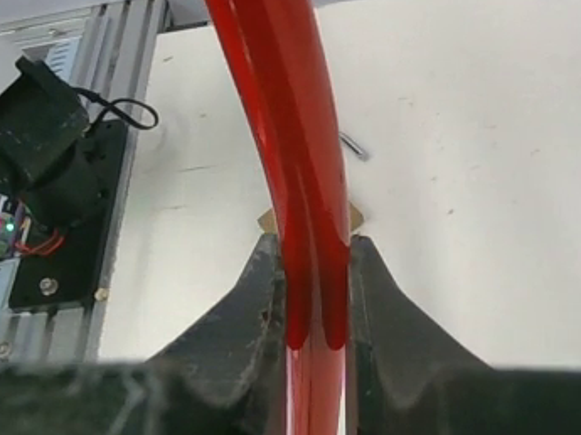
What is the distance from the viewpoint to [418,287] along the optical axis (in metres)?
0.469

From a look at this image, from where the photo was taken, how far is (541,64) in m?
0.572

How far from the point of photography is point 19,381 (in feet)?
0.117

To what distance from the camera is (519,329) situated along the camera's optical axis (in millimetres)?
434

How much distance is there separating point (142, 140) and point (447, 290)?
320 mm

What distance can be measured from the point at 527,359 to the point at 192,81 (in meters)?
0.413

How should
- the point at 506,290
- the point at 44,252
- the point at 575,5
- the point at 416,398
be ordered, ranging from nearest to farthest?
the point at 416,398 < the point at 506,290 < the point at 44,252 < the point at 575,5

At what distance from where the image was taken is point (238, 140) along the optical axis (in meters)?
0.594

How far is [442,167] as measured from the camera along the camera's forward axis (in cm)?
52.7

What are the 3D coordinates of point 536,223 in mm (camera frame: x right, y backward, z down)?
(183, -478, 4)

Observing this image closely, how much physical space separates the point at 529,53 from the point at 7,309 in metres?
0.499

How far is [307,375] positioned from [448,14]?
0.593 metres

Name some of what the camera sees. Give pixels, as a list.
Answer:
- red cable [310,267]

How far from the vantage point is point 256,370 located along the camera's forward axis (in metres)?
0.077

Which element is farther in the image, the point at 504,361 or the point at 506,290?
the point at 506,290

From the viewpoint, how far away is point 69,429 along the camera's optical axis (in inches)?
1.34

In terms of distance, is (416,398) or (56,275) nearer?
(416,398)

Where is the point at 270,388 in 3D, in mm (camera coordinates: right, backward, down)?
(-2, -80, 20)
